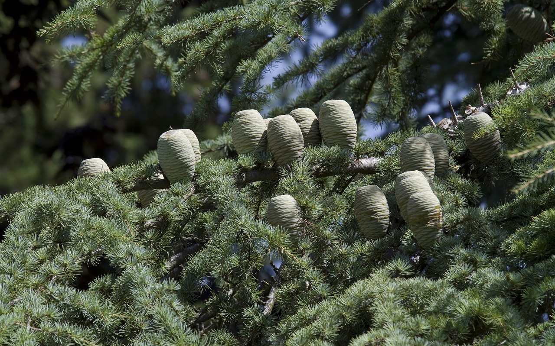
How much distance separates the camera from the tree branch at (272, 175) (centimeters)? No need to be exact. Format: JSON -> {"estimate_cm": 120}
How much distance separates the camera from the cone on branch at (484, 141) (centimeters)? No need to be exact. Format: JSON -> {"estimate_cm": 120}
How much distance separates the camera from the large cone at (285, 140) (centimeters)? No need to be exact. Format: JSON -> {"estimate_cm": 117}
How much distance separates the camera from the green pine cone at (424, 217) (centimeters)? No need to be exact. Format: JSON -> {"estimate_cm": 105}
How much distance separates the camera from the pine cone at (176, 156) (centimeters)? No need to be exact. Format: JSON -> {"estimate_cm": 116}
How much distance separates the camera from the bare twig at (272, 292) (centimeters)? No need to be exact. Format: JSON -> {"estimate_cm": 111}
